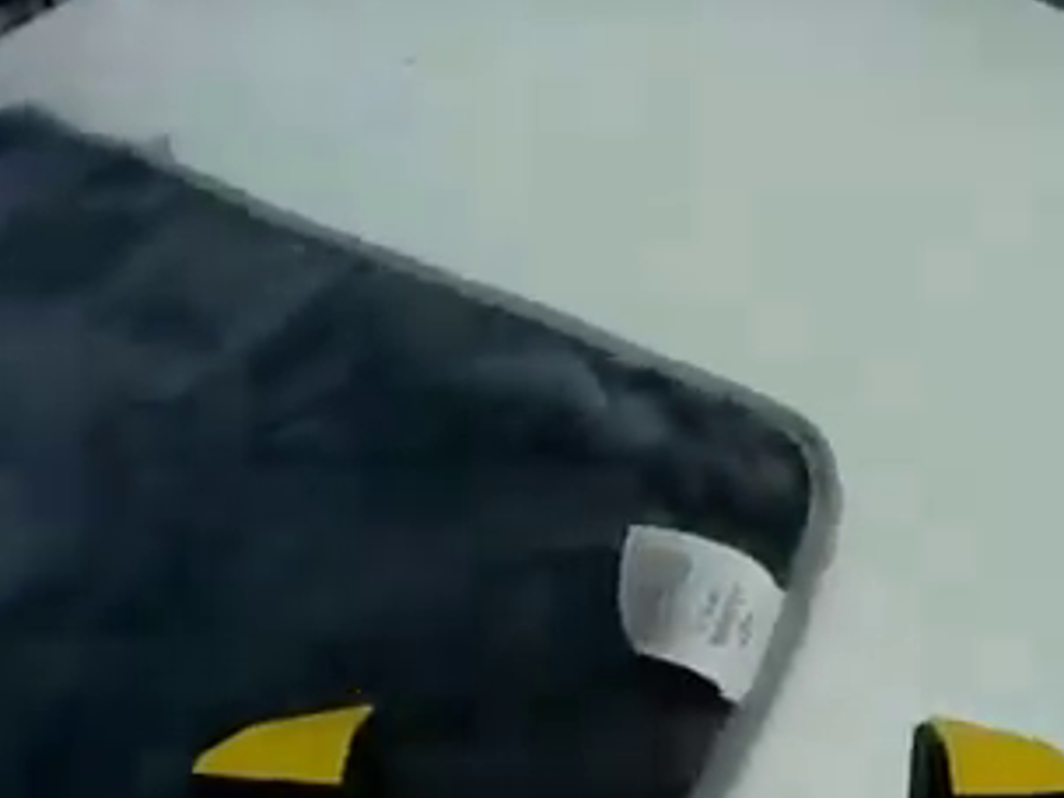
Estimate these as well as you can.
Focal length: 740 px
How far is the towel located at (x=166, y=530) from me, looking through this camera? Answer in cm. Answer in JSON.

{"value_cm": 17.8}

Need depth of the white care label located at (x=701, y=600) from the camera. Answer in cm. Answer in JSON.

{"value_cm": 15.9}

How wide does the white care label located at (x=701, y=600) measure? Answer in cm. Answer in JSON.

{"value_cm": 3.8}

